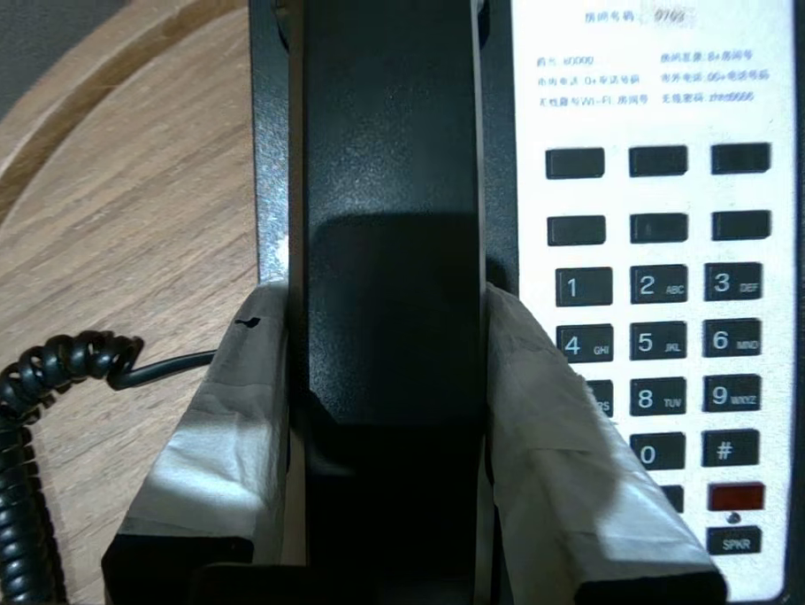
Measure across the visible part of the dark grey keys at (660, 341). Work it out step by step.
Actual span ≈ 1.5 cm
Endpoints: (631, 341), (686, 341)
Span in pixels = 686 − 631 = 55 px
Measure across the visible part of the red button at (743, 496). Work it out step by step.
Actual span ≈ 1.5 cm
Endpoints: (709, 496), (763, 496)
Span in pixels = 763 − 709 = 54 px
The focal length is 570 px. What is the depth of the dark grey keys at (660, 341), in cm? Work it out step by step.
Distance from the camera = focal length × actual span / span in pixels = 570 × 1.5 / 55 = 15.5 cm
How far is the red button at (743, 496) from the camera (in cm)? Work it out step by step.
Distance from the camera = focal length × actual span / span in pixels = 570 × 1.5 / 54 = 15.8 cm
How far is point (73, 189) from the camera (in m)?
0.196
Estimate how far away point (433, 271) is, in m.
0.094
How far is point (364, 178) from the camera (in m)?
0.097
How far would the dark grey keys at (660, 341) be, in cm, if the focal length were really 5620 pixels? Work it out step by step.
Distance from the camera = focal length × actual span / span in pixels = 5620 × 1.5 / 55 = 153.3 cm
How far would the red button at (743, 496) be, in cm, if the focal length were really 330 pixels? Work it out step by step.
Distance from the camera = focal length × actual span / span in pixels = 330 × 1.5 / 54 = 9.2 cm
